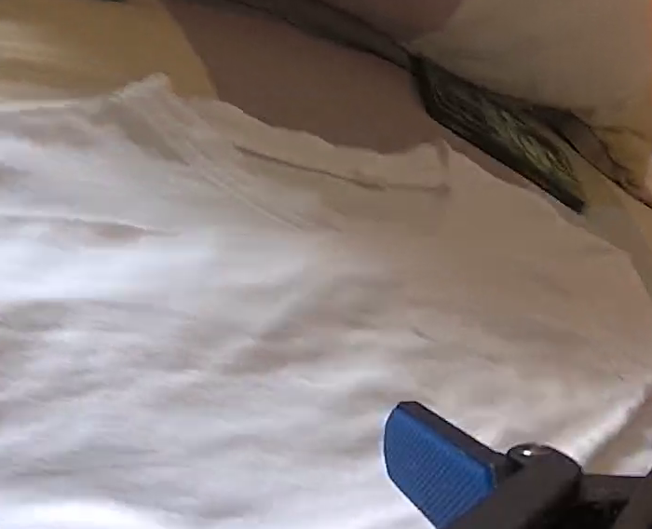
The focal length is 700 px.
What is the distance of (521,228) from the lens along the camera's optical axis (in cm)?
37.8

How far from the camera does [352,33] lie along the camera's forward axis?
1.500 feet

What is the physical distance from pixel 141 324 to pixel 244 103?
161 mm

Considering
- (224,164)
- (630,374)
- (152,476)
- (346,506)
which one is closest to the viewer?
(152,476)

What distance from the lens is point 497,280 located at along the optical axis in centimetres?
32.1

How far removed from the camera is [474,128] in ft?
1.501

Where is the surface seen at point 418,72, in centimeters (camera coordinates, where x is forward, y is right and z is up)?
(48.4, 7.0, 13.5)

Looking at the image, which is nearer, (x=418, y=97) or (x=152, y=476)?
(x=152, y=476)

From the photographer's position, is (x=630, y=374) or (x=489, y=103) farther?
(x=489, y=103)

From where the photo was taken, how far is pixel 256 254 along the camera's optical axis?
0.803 ft

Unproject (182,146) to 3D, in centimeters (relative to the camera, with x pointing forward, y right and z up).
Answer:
(26.9, -5.6, 4.7)

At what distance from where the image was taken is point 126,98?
0.270 metres

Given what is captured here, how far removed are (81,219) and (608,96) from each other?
1.667 ft

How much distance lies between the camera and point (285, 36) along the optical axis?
415 millimetres

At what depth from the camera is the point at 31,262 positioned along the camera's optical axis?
0.616 ft

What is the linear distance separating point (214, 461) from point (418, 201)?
196 mm

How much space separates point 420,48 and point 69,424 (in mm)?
405

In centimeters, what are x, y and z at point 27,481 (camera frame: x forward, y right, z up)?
(14.1, -6.5, -5.0)

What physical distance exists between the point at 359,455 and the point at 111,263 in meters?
0.095

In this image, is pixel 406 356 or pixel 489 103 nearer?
pixel 406 356

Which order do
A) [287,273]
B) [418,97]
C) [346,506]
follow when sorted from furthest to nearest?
[418,97], [287,273], [346,506]

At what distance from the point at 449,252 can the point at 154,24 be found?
189 millimetres

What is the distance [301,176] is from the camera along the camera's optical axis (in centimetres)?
29.9
